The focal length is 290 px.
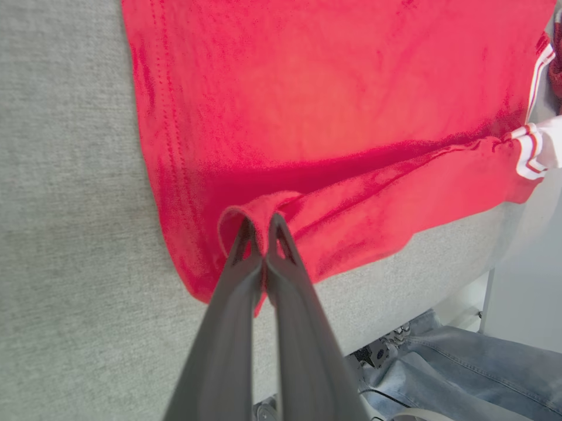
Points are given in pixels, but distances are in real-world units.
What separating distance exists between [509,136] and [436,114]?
0.099 meters

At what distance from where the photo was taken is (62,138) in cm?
11.3

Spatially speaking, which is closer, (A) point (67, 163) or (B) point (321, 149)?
(A) point (67, 163)

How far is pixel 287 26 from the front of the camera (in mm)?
157

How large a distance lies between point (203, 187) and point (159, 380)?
0.116 metres

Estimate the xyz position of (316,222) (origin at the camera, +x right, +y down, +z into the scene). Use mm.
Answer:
(22, 7, 177)

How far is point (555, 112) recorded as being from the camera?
38.9 cm

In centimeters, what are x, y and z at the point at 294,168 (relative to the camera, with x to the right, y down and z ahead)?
(0.9, -2.7, 17.7)

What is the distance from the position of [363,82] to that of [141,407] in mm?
244

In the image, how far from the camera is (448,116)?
0.825ft

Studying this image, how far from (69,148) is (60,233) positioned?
0.037 m

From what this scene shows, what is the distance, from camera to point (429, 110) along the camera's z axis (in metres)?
0.236

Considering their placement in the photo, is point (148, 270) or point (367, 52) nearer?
point (148, 270)

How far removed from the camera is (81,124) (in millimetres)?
116

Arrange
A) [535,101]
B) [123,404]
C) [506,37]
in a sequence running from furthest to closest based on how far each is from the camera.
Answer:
1. [535,101]
2. [506,37]
3. [123,404]

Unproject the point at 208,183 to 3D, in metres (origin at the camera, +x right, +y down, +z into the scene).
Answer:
(-0.038, -0.015, 0.150)

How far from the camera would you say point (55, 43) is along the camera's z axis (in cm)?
10.6

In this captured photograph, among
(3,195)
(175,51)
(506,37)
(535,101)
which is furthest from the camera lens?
(535,101)

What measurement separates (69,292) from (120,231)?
0.113 ft

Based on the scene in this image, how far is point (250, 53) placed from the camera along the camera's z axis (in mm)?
150

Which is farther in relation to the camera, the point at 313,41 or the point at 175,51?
the point at 313,41

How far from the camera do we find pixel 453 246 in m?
0.315

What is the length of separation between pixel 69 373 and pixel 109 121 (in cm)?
12.2
